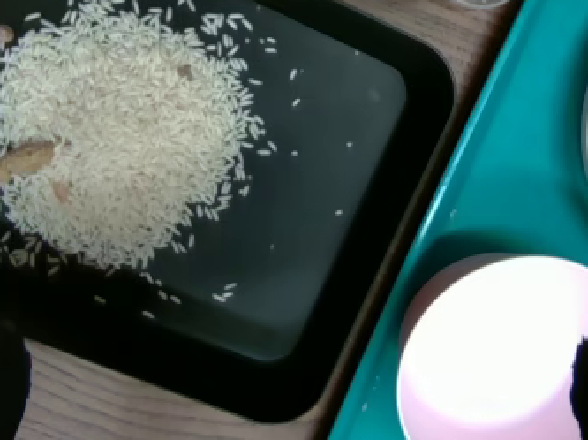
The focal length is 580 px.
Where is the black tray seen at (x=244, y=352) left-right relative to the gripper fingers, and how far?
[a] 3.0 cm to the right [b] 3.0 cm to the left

[b] 3.0 cm to the left

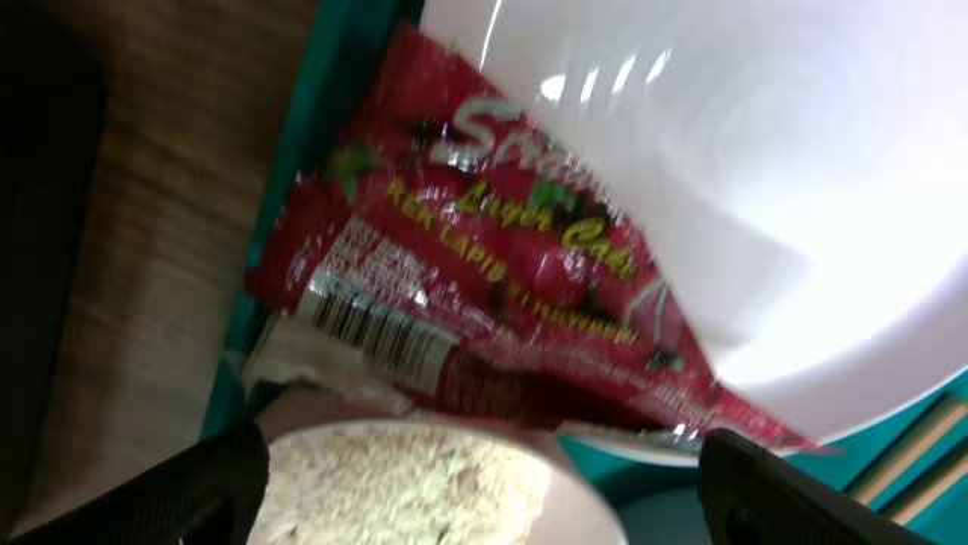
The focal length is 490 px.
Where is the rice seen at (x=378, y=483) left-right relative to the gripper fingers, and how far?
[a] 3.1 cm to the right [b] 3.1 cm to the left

[b] 3.1 cm to the left

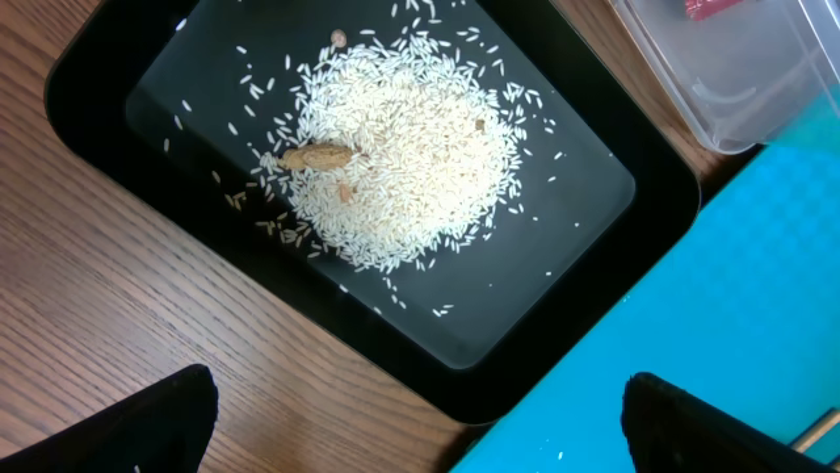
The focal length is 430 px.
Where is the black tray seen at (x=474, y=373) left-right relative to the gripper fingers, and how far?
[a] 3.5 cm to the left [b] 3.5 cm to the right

[b] 3.5 cm to the right

